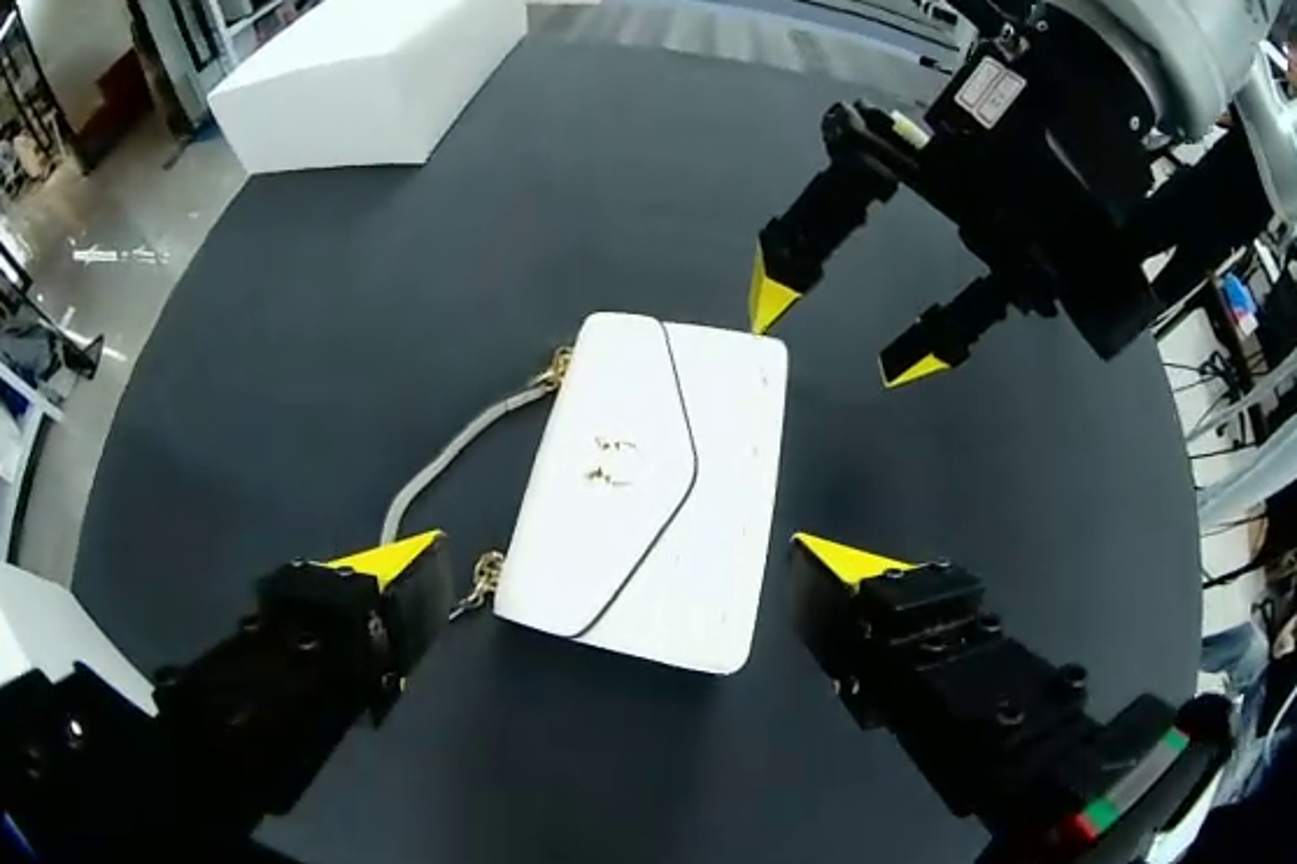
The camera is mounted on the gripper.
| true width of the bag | 0.132 m |
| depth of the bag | 0.253 m |
